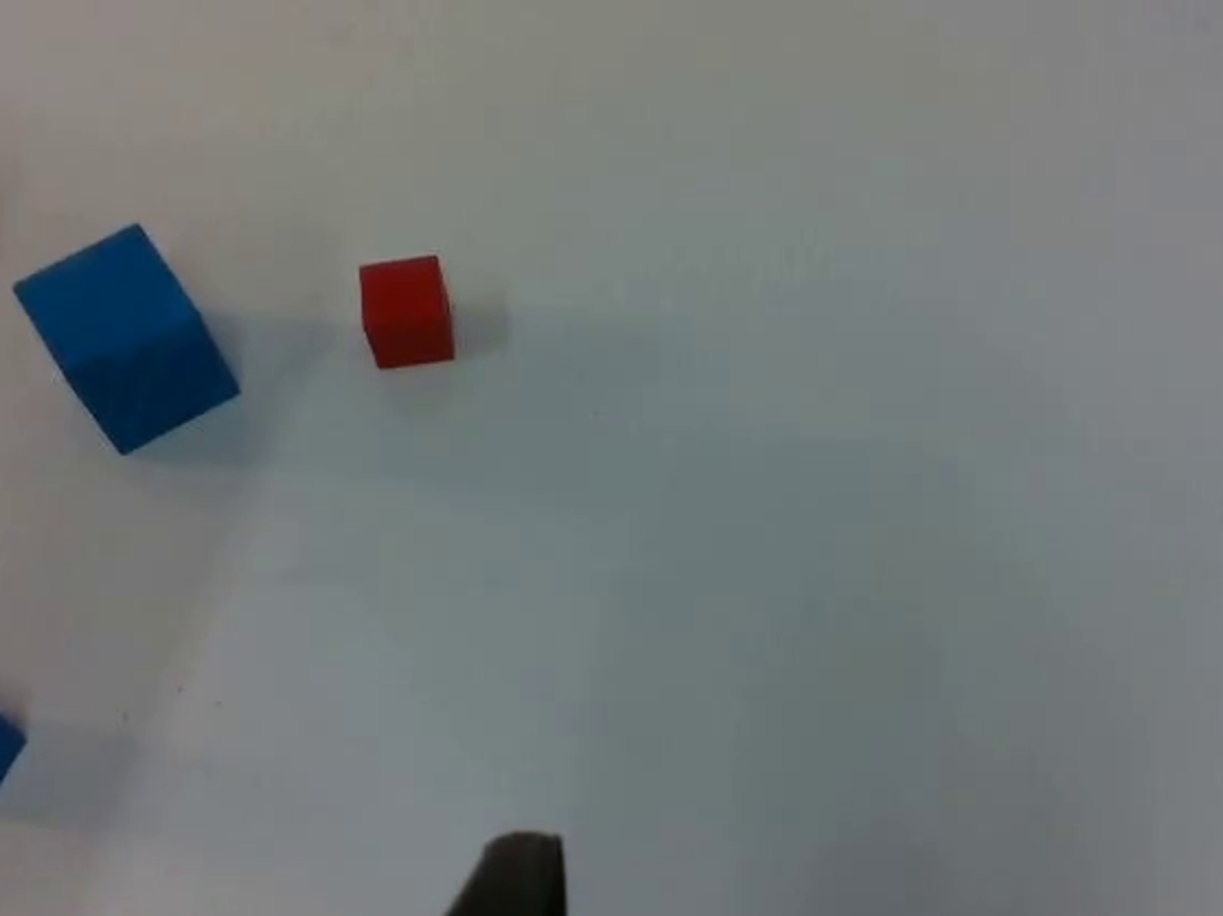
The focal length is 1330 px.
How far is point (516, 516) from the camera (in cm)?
47.6
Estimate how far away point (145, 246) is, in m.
0.47
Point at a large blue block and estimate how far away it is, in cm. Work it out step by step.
Location: (126, 336)
Edge pixels: (65, 376), (191, 302)
Apparent span = sqrt((191 - 65)**2 + (376 - 302)**2) = 146 px
Physical span ~ 4.9 cm
Depth = focal length * physical span / apparent span = 1330 * 4.9 / 146 = 44.6 cm
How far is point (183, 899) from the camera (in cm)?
41.4
